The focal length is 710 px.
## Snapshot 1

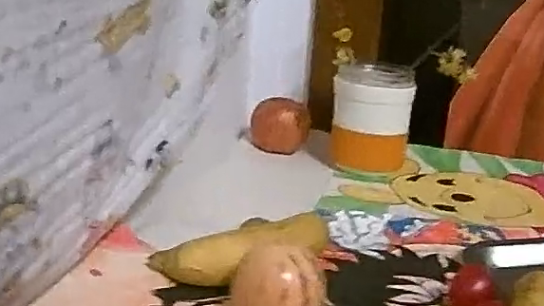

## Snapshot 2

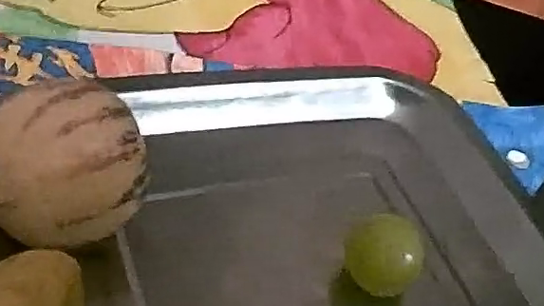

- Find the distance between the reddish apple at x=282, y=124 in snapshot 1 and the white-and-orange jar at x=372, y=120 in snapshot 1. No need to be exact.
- ~10 centimetres
